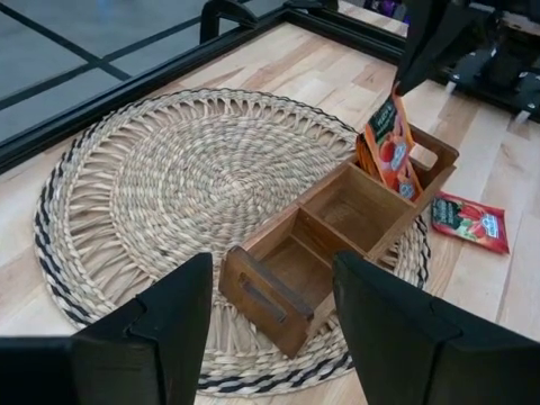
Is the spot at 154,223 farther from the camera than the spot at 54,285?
yep
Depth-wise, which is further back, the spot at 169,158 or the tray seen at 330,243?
the spot at 169,158
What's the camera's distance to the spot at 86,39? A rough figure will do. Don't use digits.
two hundred seventeen centimetres
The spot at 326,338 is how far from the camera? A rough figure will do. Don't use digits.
twenty-eight centimetres
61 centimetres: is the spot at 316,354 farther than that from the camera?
nope
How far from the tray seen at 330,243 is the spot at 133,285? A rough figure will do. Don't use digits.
sixteen centimetres
